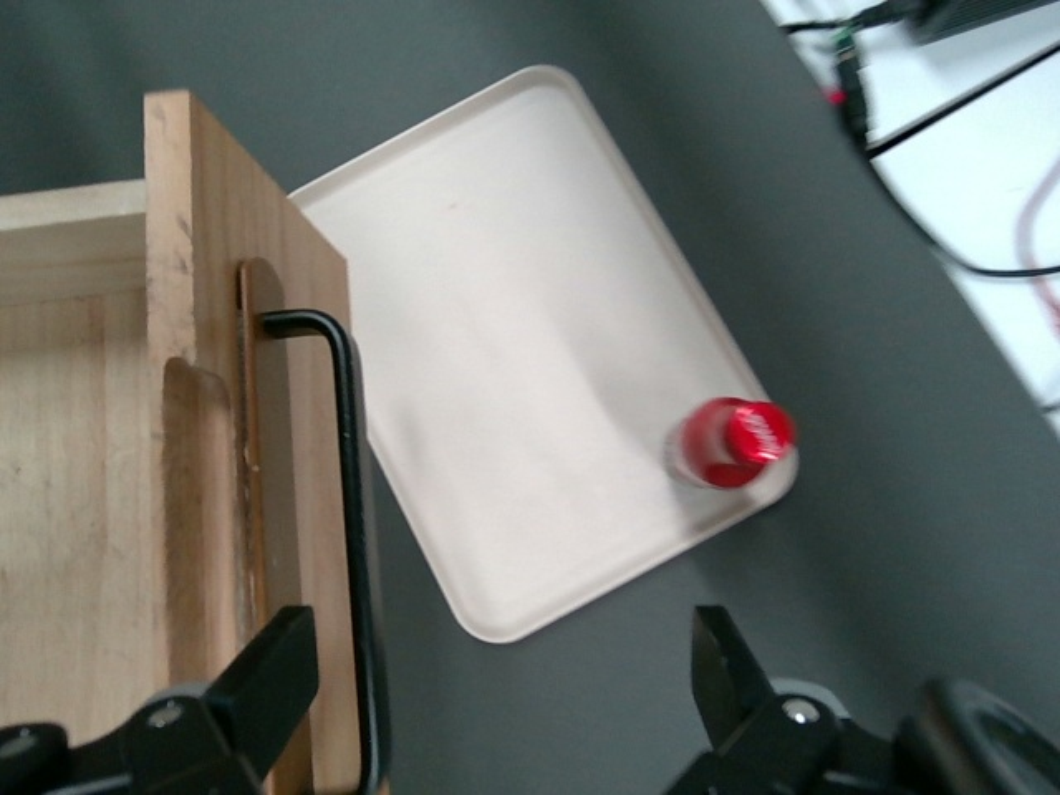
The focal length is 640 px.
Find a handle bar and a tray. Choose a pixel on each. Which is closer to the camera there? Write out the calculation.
Handle bar: at (348, 496), depth ~ 18.3 cm
Tray: at (530, 363), depth ~ 48.3 cm
Compare the depths: 18.3 < 48.3
Closer: handle bar
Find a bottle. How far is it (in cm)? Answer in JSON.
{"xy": [736, 443], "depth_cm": 29.1}
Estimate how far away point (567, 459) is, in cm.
47.2
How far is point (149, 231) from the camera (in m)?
0.17
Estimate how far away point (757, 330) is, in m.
0.47
